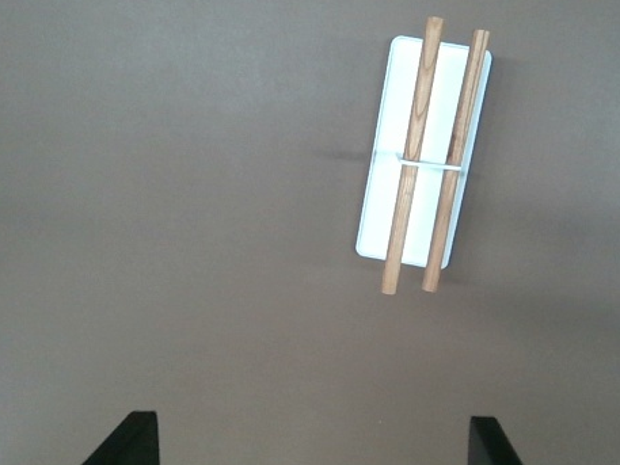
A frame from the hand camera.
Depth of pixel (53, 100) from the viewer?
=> 628 mm.
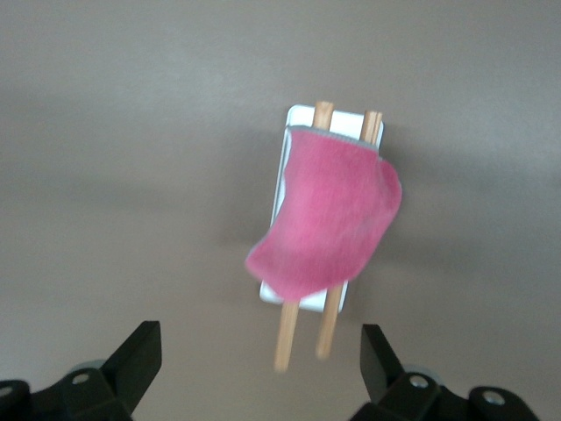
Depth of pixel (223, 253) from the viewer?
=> 435 mm.
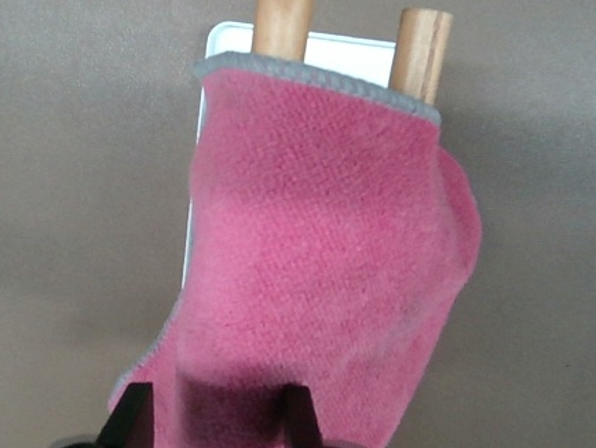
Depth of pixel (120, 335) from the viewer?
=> 293 mm.
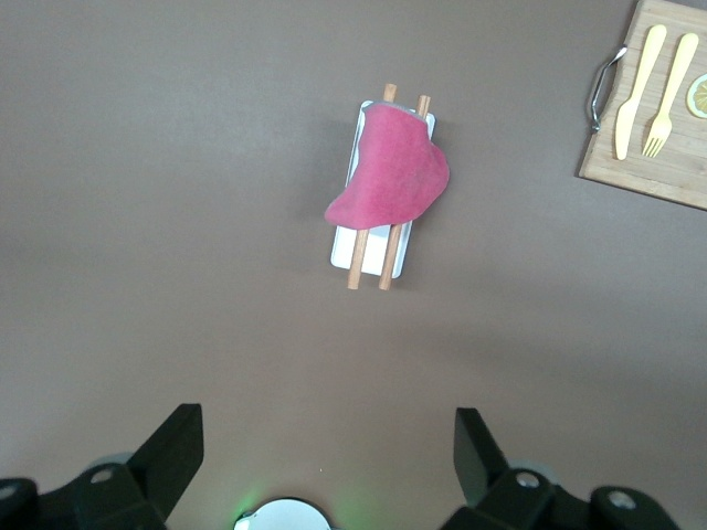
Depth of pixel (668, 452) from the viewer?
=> 685 mm.
